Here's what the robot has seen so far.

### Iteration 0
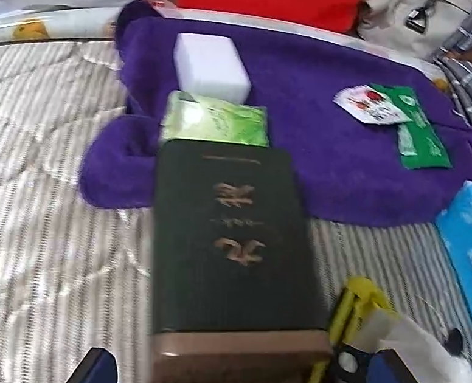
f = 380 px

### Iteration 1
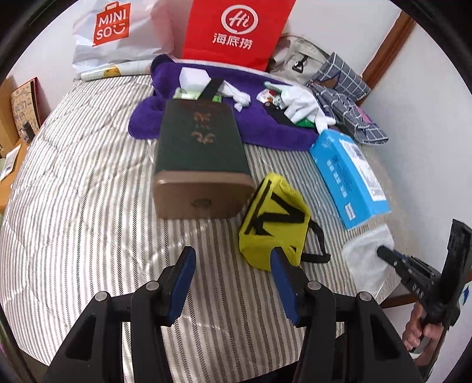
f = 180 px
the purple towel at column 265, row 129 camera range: 24.3 centimetres
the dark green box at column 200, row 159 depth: 13.8 centimetres
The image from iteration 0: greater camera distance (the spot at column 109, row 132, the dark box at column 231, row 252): The spot at column 109, row 132
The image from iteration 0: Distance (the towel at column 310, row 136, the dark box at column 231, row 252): 18.6 centimetres
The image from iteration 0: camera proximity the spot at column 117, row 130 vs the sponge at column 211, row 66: The spot at column 117, row 130
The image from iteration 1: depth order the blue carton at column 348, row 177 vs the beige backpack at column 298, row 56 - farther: The beige backpack
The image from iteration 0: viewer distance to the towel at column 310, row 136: 32.1 centimetres
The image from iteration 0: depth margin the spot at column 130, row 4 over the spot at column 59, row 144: 5.3 centimetres
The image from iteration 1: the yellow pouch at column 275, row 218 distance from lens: 19.0 centimetres
